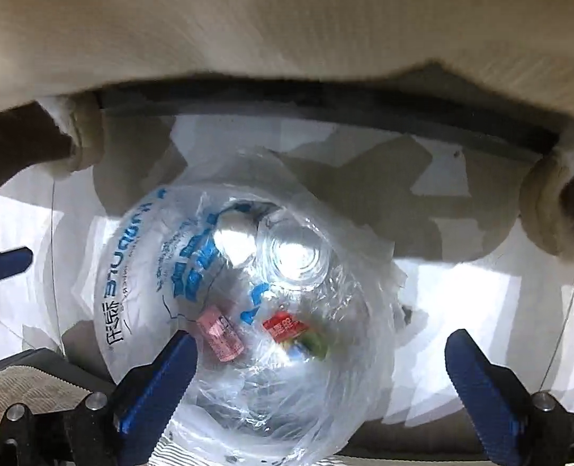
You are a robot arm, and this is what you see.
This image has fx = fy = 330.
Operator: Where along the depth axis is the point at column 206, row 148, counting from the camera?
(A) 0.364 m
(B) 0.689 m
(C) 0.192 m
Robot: (A)
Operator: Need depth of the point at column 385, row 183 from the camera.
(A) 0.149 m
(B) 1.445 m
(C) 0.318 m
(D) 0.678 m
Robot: (C)
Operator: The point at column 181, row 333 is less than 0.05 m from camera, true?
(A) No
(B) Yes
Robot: (A)
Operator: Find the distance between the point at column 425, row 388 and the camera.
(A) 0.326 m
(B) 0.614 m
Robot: (A)
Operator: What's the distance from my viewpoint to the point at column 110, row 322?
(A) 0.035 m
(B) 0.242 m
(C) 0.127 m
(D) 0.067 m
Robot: (B)
